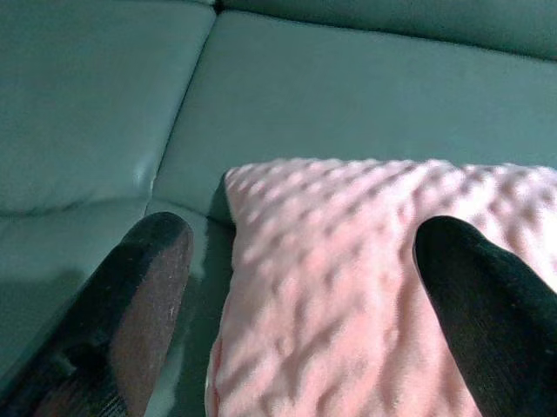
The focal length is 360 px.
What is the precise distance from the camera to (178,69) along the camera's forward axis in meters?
0.371

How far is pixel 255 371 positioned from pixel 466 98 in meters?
0.347

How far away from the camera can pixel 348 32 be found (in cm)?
42.5

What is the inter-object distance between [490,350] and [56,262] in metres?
0.286

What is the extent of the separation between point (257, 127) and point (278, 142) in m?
0.028

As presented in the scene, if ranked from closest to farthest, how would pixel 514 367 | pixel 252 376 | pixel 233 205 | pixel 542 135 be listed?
pixel 514 367
pixel 252 376
pixel 233 205
pixel 542 135

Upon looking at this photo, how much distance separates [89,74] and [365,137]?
27.5cm

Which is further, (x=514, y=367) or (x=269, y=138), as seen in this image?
(x=269, y=138)

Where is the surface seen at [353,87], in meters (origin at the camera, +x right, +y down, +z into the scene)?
(0.074, -0.127, 0.372)

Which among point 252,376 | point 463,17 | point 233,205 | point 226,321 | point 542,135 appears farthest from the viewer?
point 463,17

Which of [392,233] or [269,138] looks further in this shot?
[269,138]

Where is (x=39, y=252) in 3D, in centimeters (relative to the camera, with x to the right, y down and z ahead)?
(-18.5, 3.3, 26.8)

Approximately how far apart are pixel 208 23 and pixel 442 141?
11.86 inches

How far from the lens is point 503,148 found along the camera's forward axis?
1.091ft

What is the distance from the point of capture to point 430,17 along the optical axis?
0.424 m

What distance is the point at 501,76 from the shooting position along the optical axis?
0.400m

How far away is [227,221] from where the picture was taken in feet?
0.951

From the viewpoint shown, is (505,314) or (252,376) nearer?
(505,314)

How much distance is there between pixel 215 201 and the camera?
0.299 metres

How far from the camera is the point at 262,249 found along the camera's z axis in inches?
8.93

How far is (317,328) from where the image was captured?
180mm

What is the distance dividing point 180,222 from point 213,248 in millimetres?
182

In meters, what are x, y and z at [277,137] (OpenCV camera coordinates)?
(-0.005, -0.066, 0.331)
